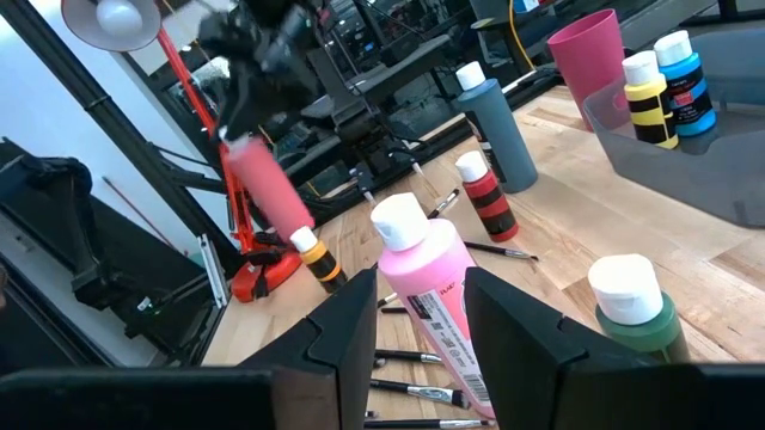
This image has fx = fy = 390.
Give the along-axis distance from the fingertip plane to the red bottle @ [479, 179]. Give it in cm. A rough figure will do. Spell it out.

Twenty-nine centimetres

How much further along its pointing direction must the tool tip go to reach the level of the yellow bottle @ [652, 114] in cm? A rough figure will do. Spell it out.

Thirty centimetres

Measure how far the blue bottle @ [695, 114] is from the gripper's fingertips. Give it in cm. A rough figure will do. Spell it out.

Forty-two centimetres

Compute the lateral displacement of the red bottle @ [479, 179] from the center of the fingertips. Give it in cm. A rough figure will do. Spell it out.

Eight centimetres right

Find the offset of the green bottle @ [636, 312] from the fingertip point, expressed in the gripper frame. Give it in cm. A rough figure will do. Spell it out.

Ten centimetres right; four centimetres down; five centimetres forward

Am I to the right of the yellow bottle @ [652, 114], meaning I should slide left?

No

